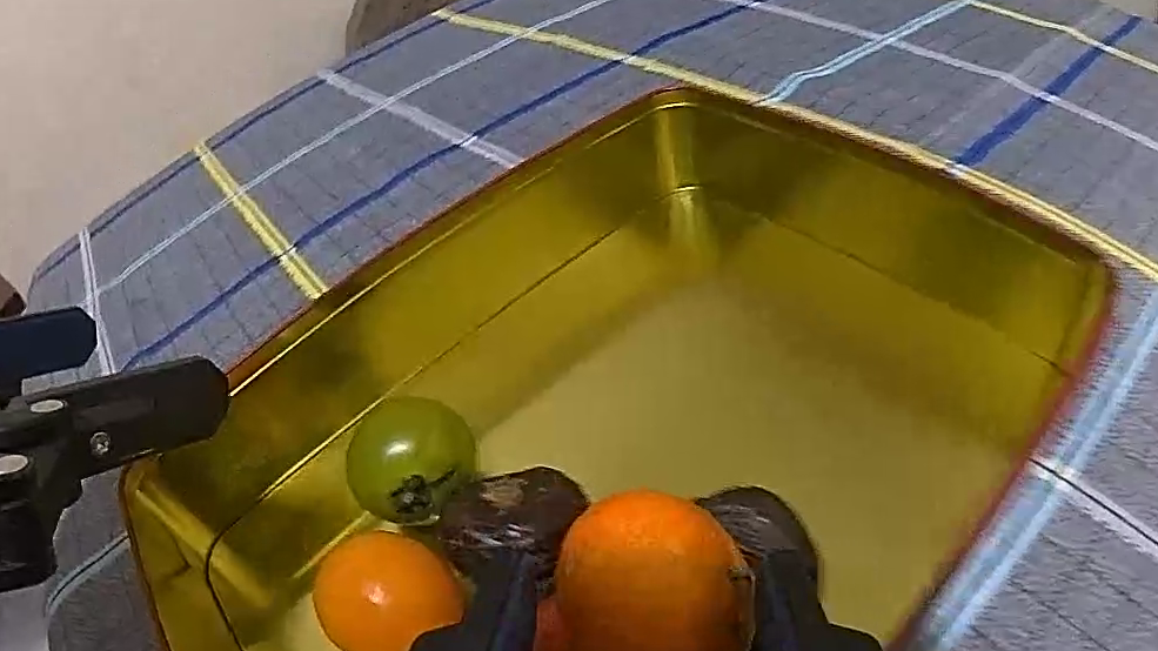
Measured across, the green tomato at (409,449) comes to 3.5 centimetres.
